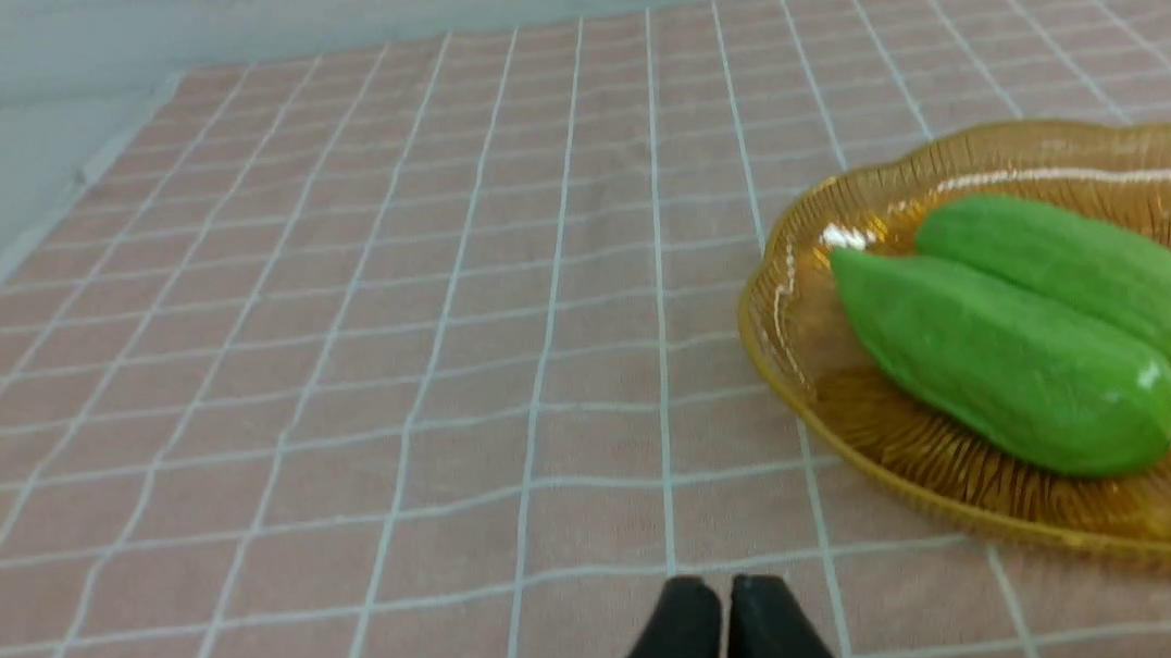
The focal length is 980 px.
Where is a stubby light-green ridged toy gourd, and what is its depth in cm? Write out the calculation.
Pixel: (1031, 371)
Opposite edges: (968, 427), (1027, 291)
Size in pixels = √((1027 - 968)² + (427 - 291)²) = 148 px
True size ≈ 4.6 cm
Distance from the camera = focal length · true size / size in pixels = 980 · 4.6 / 148 = 30.5 cm
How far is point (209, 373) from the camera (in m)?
0.407
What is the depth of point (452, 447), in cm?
35.2
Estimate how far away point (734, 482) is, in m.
0.323
